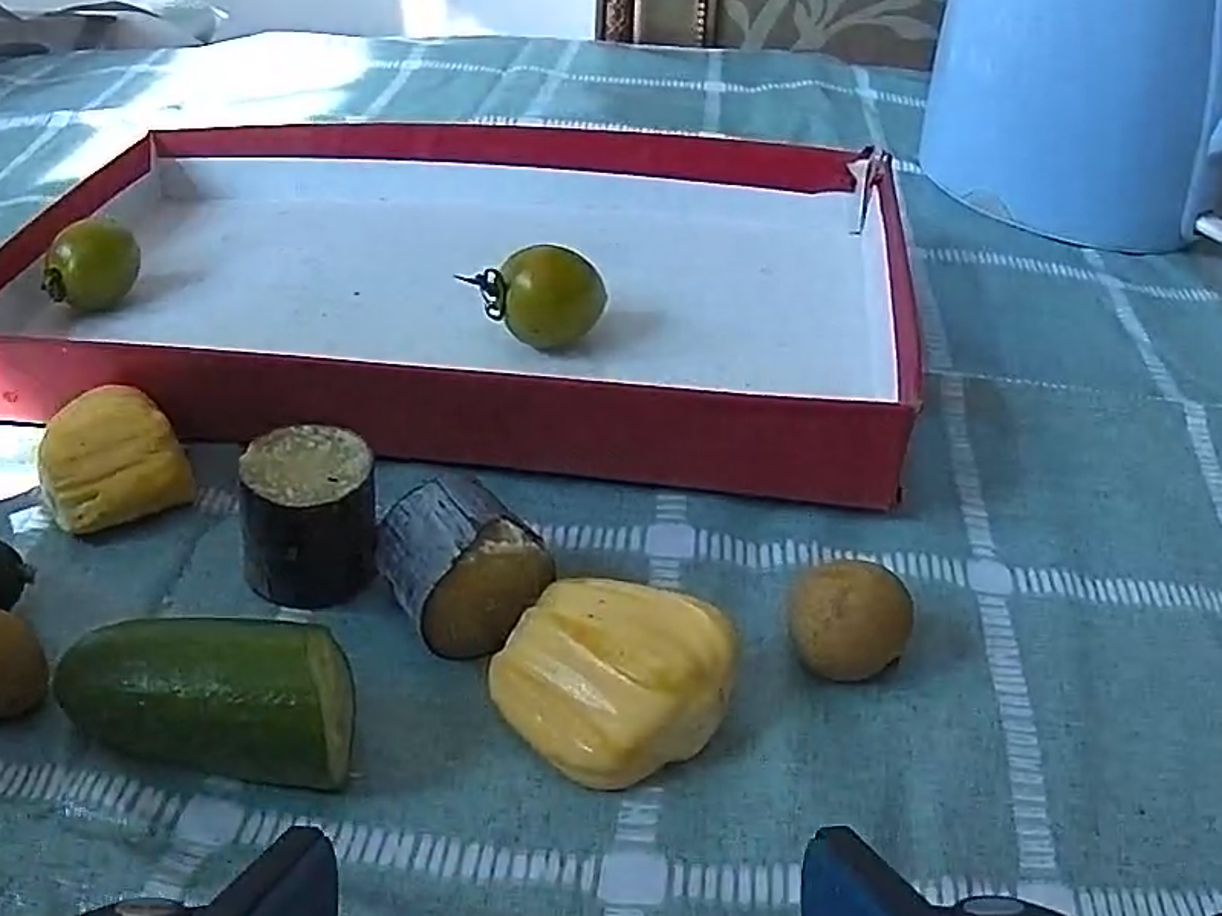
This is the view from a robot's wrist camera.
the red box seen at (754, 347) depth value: 15 inches
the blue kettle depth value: 17 inches
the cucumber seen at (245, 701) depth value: 9 inches
